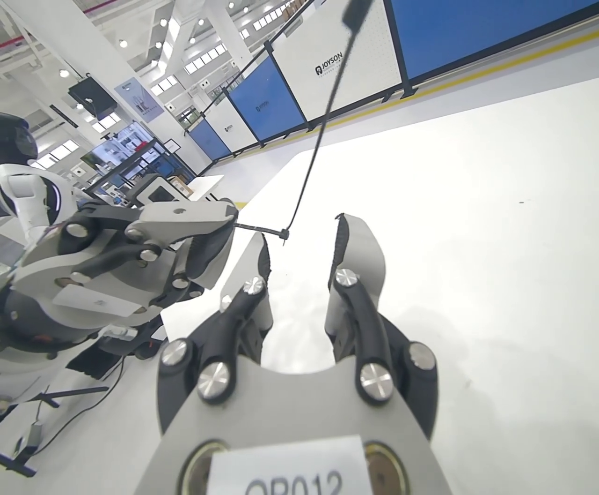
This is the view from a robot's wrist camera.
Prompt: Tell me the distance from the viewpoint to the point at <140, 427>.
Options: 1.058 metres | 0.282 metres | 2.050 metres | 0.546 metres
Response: 1.058 metres

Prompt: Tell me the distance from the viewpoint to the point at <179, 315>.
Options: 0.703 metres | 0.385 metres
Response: 0.385 metres

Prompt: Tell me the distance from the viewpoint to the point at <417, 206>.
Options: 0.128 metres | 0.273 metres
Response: 0.273 metres

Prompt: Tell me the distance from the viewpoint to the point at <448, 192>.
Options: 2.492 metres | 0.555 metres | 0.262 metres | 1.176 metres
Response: 0.262 metres

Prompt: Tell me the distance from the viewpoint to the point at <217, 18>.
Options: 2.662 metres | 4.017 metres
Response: 4.017 metres

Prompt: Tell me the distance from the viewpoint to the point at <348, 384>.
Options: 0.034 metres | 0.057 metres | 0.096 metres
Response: 0.057 metres

